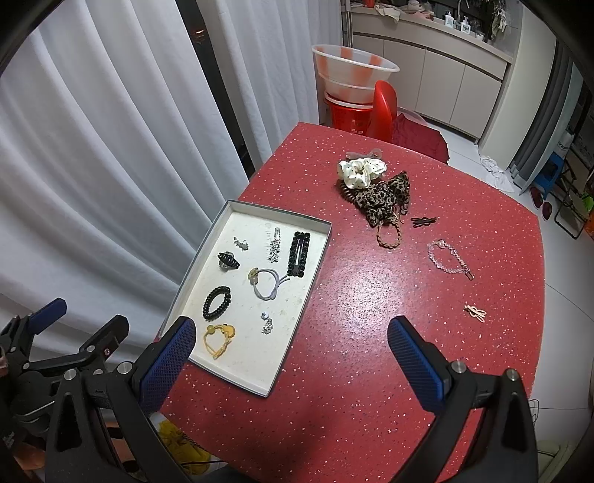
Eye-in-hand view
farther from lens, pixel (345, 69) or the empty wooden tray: No empty wooden tray in view
distance from camera to the leopard-print scrunchie (cm): 37.6
red speckled table position in the image: (371, 297)
